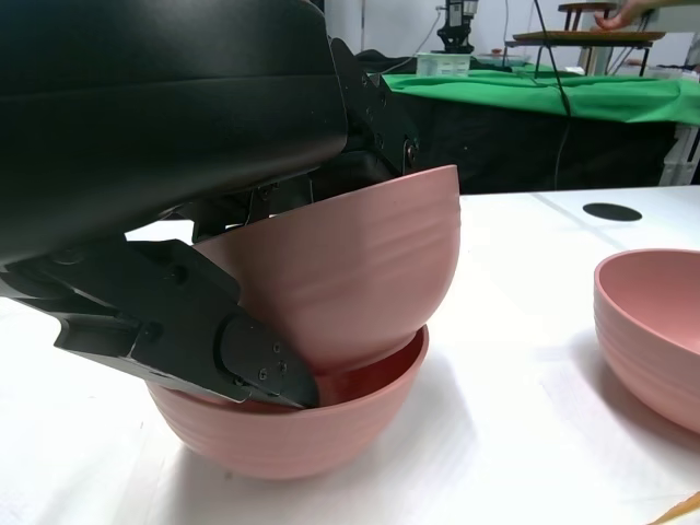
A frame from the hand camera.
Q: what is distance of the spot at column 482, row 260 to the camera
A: about 14.7 inches
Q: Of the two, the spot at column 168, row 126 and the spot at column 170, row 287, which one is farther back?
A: the spot at column 170, row 287
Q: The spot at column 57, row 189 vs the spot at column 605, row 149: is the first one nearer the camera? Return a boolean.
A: true
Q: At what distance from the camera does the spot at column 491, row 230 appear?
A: about 17.2 inches
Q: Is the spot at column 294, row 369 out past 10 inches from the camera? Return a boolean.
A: false
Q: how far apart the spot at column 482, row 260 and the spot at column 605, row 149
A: about 25.3 inches
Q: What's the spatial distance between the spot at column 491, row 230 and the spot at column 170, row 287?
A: about 15.5 inches
